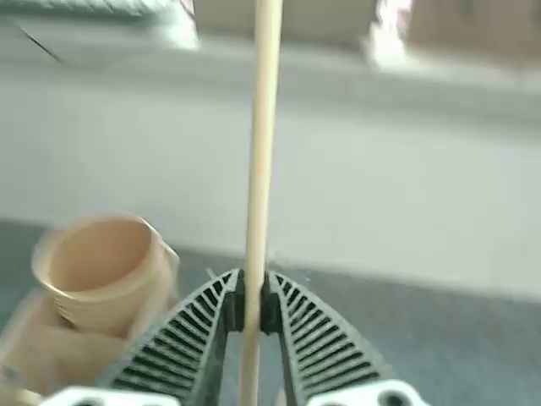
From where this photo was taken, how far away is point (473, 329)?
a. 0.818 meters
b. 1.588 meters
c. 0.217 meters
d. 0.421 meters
d

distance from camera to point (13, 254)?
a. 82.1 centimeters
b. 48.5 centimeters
b

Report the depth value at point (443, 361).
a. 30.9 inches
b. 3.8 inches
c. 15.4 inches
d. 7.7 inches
c

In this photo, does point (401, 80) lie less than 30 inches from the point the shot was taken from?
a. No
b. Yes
b

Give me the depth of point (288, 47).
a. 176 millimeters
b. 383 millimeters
b

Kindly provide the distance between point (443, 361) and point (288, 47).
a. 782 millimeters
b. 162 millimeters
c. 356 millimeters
c

